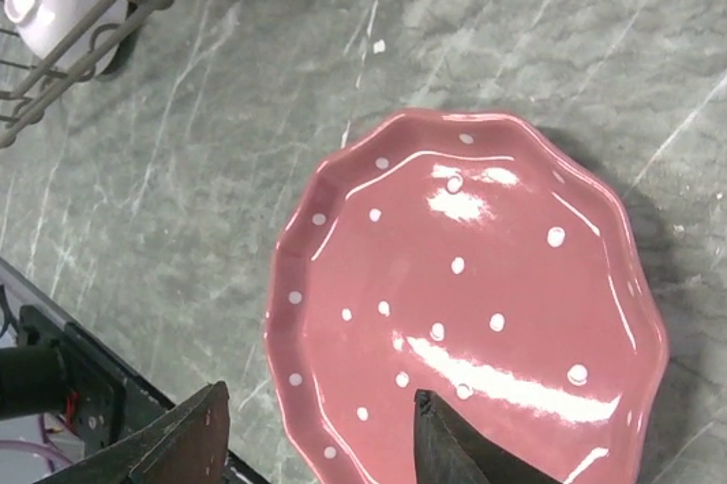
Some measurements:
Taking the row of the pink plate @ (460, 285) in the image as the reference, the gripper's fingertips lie below it.
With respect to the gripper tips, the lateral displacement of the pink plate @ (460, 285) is 5.7 cm right.
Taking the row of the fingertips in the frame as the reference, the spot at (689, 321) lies above it.
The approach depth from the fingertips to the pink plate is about 9.5 cm.
